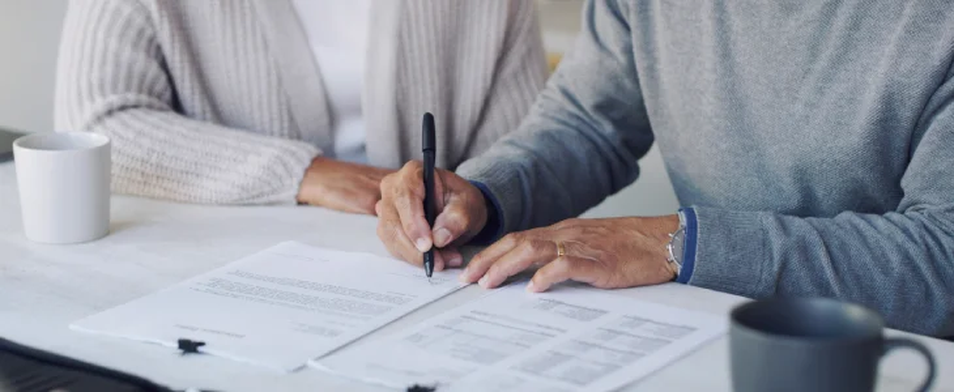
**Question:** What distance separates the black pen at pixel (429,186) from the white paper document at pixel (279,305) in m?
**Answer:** 0.21 m

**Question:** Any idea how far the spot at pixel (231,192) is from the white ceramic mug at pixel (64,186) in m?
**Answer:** 0.20 m

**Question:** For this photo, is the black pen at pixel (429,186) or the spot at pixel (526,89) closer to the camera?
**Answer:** the black pen at pixel (429,186)

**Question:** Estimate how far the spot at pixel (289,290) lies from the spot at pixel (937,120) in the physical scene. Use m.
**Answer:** 0.56 m

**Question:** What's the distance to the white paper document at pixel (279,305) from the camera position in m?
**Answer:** 1.41 m

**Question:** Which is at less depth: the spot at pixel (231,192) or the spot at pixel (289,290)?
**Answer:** the spot at pixel (289,290)

